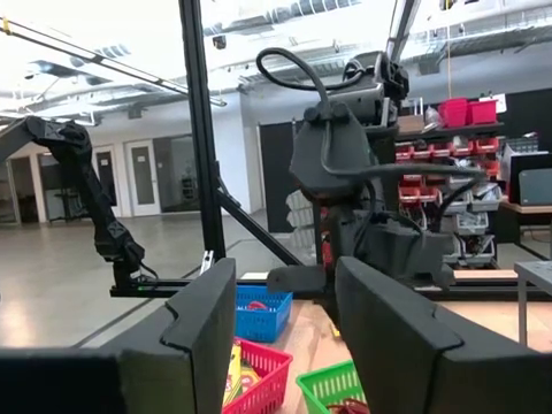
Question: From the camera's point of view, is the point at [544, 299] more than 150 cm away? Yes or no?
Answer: no

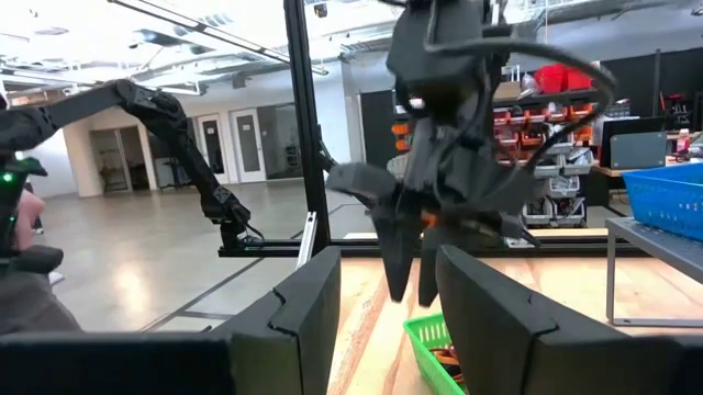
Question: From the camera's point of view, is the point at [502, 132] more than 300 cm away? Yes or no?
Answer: no

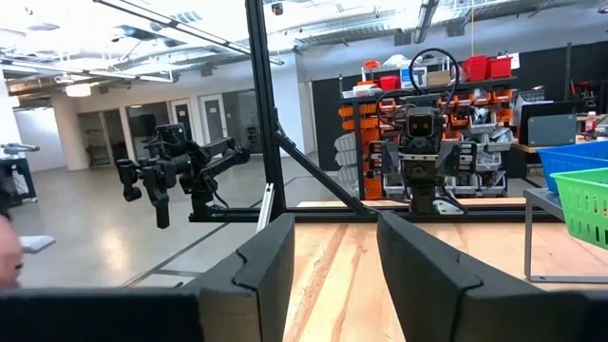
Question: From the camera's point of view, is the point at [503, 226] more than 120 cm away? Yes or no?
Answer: no

